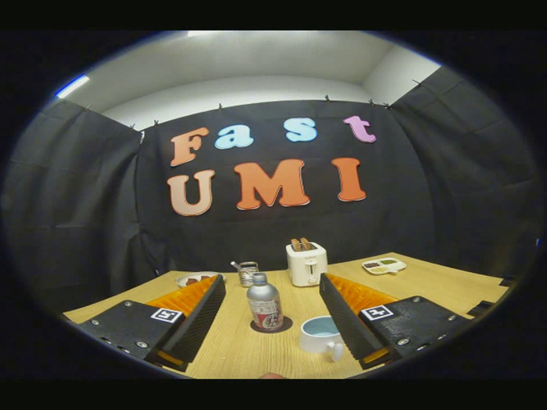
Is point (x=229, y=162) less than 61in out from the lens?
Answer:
Yep.
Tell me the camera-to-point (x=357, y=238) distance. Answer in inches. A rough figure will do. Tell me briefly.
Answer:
36in or so.
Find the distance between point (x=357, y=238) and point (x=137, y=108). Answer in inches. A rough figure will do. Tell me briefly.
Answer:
approx 89in
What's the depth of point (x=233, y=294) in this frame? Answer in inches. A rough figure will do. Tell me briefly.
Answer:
Around 23in.
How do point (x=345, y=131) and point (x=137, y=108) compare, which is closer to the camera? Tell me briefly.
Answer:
Point (x=345, y=131) sits closer.
